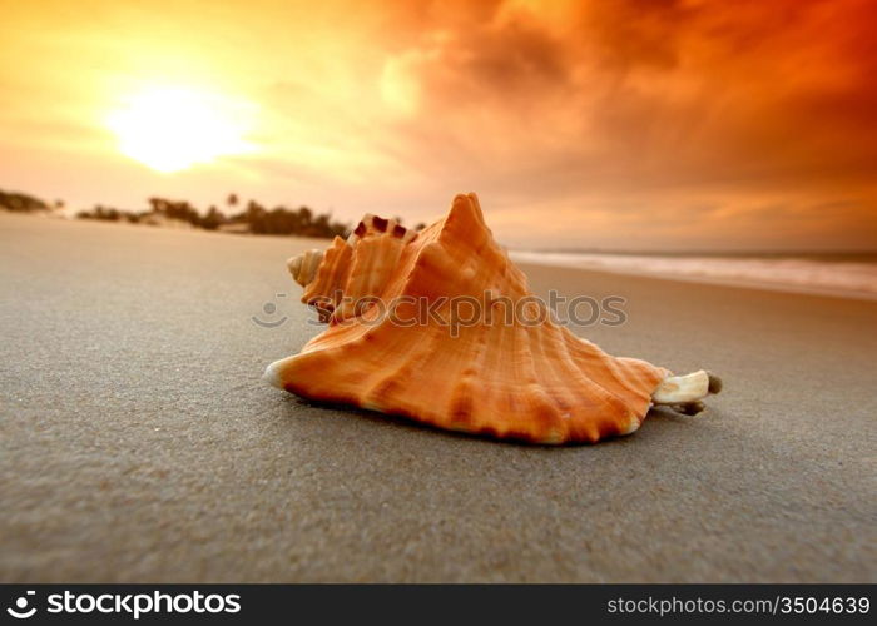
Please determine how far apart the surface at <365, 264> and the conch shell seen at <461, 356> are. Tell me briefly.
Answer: Close to 2.3 inches.
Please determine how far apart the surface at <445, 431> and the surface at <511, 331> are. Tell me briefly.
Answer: Close to 2.0 inches.
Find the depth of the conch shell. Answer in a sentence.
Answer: It's roughly 7.4 inches from the lens.
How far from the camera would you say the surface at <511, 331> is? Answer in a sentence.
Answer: I'd estimate 7.9 inches.
